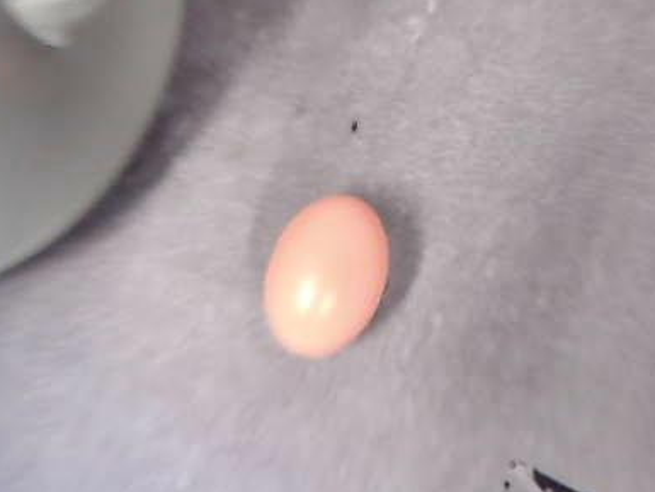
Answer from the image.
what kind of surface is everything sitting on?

a mottled grey surface

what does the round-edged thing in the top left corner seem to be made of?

it looks like smooth ceramic or plastic, but it's hard to tell which.

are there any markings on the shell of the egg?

no, it looks plain apart from a couple of shiny light reflections.

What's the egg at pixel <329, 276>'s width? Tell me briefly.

Approximately 43 millimetres.

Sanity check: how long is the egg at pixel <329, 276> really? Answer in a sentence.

I'd say 61 millimetres.

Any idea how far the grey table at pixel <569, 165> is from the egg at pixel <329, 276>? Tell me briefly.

Best guess: 103 millimetres.

